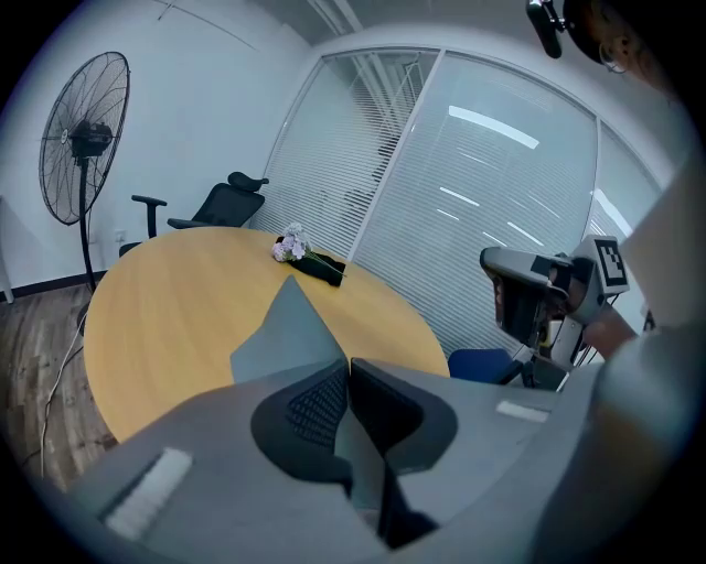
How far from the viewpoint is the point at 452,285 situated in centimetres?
76.1

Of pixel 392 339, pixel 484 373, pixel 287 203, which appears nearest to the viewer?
pixel 392 339

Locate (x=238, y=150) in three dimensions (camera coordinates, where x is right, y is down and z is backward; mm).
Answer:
(-923, -1075, -1040)

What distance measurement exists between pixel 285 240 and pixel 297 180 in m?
0.841

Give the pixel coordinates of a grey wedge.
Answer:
[290, 329]

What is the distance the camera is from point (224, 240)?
1.712 ft

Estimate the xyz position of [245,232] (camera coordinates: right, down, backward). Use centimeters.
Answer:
(-47.8, -20.6, -68.6)

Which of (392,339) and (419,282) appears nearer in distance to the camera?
(392,339)

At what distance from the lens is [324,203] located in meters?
1.035

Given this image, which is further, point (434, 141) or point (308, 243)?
point (434, 141)

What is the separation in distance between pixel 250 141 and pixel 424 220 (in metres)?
1.526

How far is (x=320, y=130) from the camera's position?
978 millimetres

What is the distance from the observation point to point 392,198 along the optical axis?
84.7 centimetres

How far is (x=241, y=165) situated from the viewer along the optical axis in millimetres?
1118

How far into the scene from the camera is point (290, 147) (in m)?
1.120

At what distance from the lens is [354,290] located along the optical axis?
0.628 m

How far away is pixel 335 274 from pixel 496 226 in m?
0.806

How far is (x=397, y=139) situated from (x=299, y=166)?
736mm
